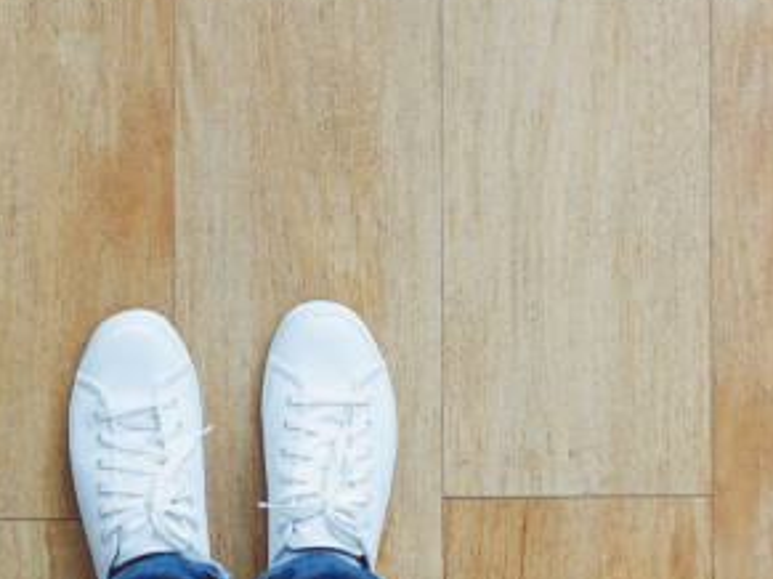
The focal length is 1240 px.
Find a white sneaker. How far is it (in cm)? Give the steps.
Location: (328, 434)
Endpoints: (325, 304), (330, 548)
Apparent size = √((330 − 325)² + (548 − 304)²) = 244 px
True size ≈ 19.0 cm
Distance = focal length × true size / apparent size = 1240 × 19.0 / 244 = 96.6 cm
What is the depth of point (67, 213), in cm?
97.8
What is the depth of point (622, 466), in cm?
98.0
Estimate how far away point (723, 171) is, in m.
0.98
